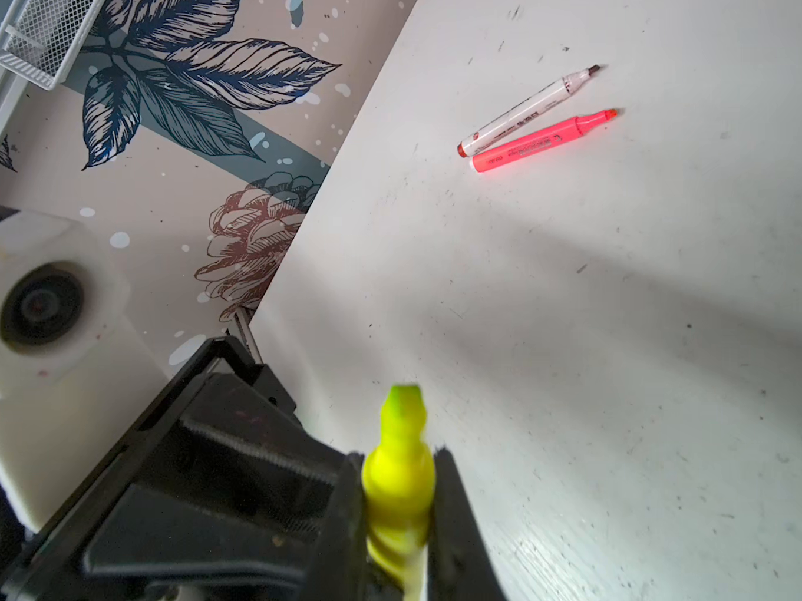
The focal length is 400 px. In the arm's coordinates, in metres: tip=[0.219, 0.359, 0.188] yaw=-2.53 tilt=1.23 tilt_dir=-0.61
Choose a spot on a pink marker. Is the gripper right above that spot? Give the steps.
Pink marker: pixel (574, 127)
Spot straight below the gripper: (639, 507)
Gap right in the picture ~ 0.038 m, after correcting for the viewing angle (in raw pixels, the point is left of the landing spot)
Gap up in the picture ~ 0.223 m
Picture right, in the arm's axes = (cos(yaw), sin(yaw)) = (cos(-2.53), sin(-2.53)) = (-0.819, -0.574)
Picture up, in the arm's axes = (-sin(yaw), cos(yaw)) = (0.574, -0.819)
Move = gap right * picture right + gap up * picture up = 0.038 * (-0.819, -0.574) + 0.223 * (0.574, -0.819) = (0.097, -0.204) m
Goal = tip + move = (0.219, 0.359) + (0.097, -0.204) = (0.316, 0.155) m
Length of the move = sqrt(0.097**2 + (-0.204)**2) = 0.226 m
Lined up (within 0.02 m)? 0.226 >= 0.02, so no
